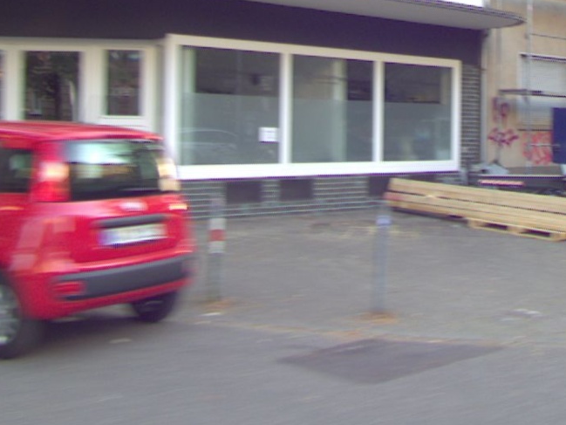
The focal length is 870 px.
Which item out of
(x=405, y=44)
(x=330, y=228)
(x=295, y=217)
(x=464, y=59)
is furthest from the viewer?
(x=464, y=59)

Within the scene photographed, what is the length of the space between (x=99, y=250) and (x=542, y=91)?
39.1 feet

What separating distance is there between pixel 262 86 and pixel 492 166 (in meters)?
4.48

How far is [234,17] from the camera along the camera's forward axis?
1294 centimetres

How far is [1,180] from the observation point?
6.76m

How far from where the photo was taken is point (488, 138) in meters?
16.5

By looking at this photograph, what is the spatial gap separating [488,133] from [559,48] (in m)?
2.82

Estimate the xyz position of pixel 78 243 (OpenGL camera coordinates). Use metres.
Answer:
(-1.33, -0.18, -5.96)

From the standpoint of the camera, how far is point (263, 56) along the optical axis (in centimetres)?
1612

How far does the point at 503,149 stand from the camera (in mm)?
16761

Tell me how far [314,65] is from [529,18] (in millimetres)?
5089

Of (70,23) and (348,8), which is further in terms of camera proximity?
(348,8)

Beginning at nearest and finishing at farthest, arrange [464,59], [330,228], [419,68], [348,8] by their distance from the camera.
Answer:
[330,228]
[348,8]
[464,59]
[419,68]

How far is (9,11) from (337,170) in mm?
5510

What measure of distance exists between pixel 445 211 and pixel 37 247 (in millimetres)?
8824

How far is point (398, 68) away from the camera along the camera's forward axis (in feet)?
58.4

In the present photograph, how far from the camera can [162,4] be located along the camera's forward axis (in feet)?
40.2

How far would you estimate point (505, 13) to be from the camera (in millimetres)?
14425

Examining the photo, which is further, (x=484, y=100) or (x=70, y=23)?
(x=484, y=100)

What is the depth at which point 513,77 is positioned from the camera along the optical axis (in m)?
16.8

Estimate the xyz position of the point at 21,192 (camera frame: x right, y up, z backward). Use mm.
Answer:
(-1719, 143, -5986)

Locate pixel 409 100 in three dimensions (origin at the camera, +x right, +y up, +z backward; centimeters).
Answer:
(262, 221, -1761)

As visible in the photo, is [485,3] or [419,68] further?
[419,68]
